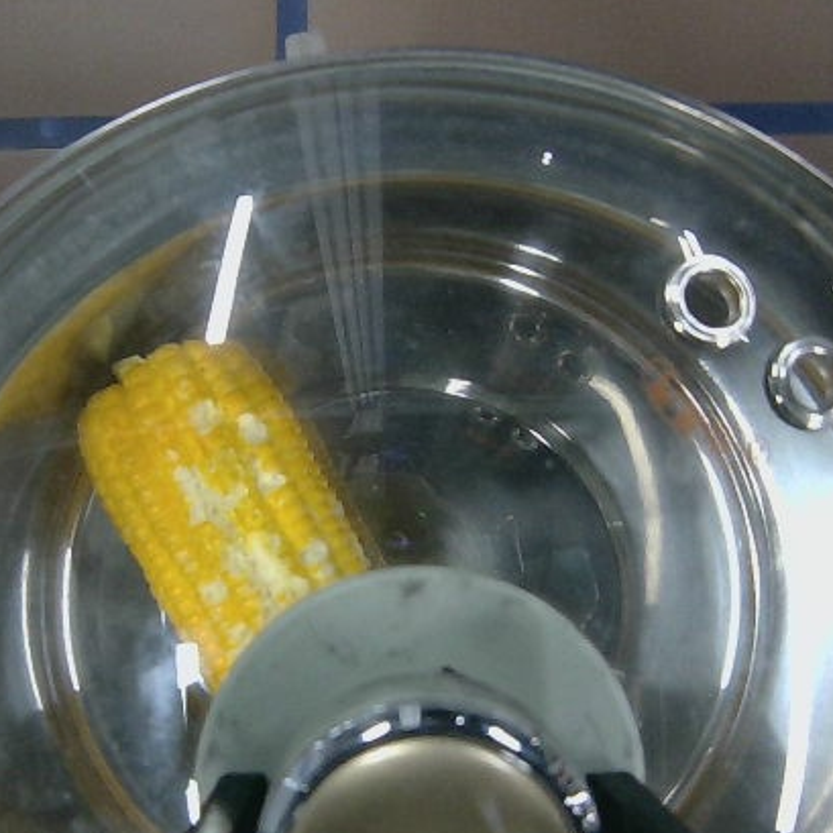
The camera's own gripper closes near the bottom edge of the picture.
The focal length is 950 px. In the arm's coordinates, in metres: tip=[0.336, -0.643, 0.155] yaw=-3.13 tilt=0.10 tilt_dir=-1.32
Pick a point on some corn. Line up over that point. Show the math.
Corn: at (216, 493)
Going straight down, the gripper lands at: (424, 813)
Gap right in the picture ≈ -0.043 m
Gap up in the picture ≈ 0.053 m
Picture right, in the arm's axes = (cos(yaw), sin(yaw)) = (cos(-3.13), sin(-3.13)) = (-1.000, -0.012)
Picture up, in the arm's axes = (-sin(yaw), cos(yaw)) = (0.012, -1.000)
Move = gap right × picture right + gap up × picture up = -0.043 × (-1.000, -0.012) + 0.053 × (0.012, -1.000) = (0.044, -0.052) m
Target = tip + move = (0.336, -0.643) + (0.044, -0.052) = (0.380, -0.695) m
Distance to move = √(0.044² + (-0.052)²) = 0.068 m
Lined up already (within 0.02 m)? 0.068 ≥ 0.02, so no
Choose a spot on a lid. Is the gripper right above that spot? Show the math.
Lid: at (597, 355)
Going straight down, the gripper lands at: (424, 813)
Gap right in the picture ≈ 0.051 m
Gap up in the picture ≈ 0.085 m
Picture right, in the arm's axes = (cos(yaw), sin(yaw)) = (cos(-3.13), sin(-3.13)) = (-1.000, -0.012)
Picture up, in the arm's axes = (-sin(yaw), cos(yaw)) = (0.012, -1.000)
Move = gap right × picture right + gap up × picture up = 0.051 × (-1.000, -0.012) + 0.085 × (0.012, -1.000) = (-0.050, -0.086) m
Target = tip + move = (0.336, -0.643) + (-0.050, -0.086) = (0.286, -0.729) m
Distance to move = √((-0.050)² + (-0.086)²) = 0.099 m
Lined up (within 0.02 m)? 0.099 ≥ 0.02, so no
